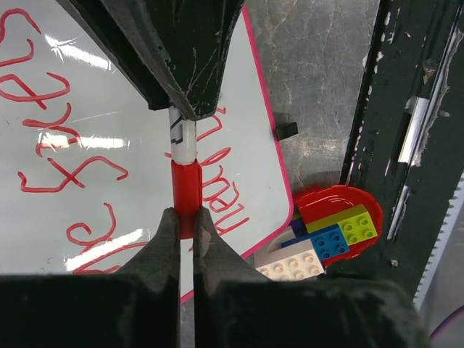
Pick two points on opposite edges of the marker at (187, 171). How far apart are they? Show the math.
True size ≈ 1.2 cm
Opposite edges: (172, 173), (201, 171)
Apparent size = √((201 − 172)² + (173 − 171)²) = 29 px
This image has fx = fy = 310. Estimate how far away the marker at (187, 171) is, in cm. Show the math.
Depth = focal length × true size / apparent size = 310 × 1.2 / 29 = 12.8 cm
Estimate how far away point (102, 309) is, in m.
0.032
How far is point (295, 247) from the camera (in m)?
0.329
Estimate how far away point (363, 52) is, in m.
0.311
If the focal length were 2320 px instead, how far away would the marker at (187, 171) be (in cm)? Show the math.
Depth = focal length × true size / apparent size = 2320 × 1.2 / 29 = 96.0 cm
